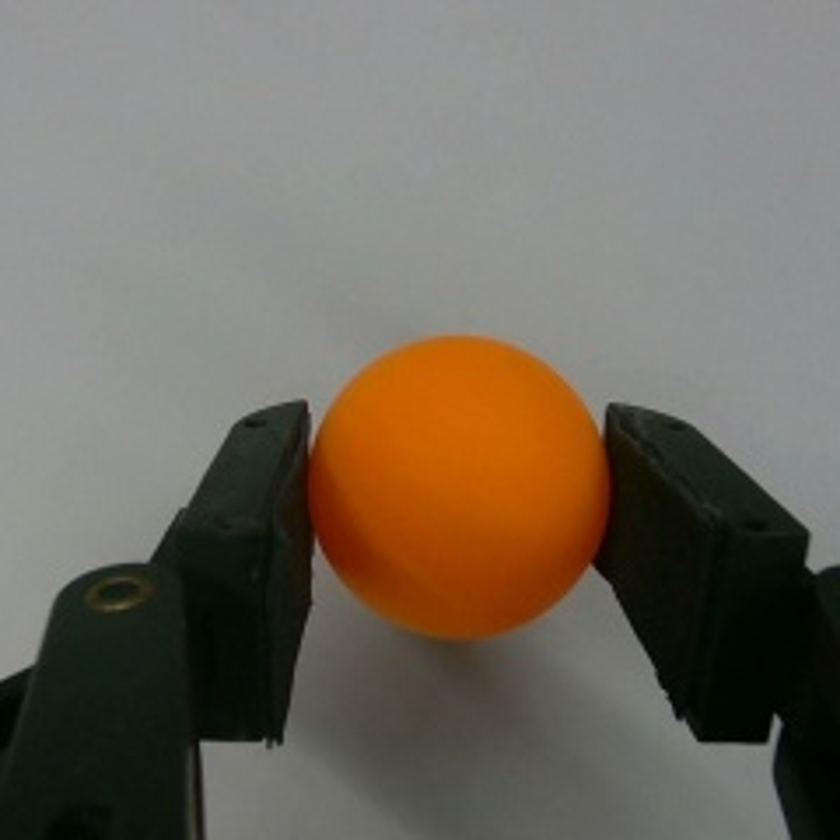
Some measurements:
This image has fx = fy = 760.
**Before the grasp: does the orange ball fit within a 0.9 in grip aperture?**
no

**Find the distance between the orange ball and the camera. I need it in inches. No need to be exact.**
about 3 in

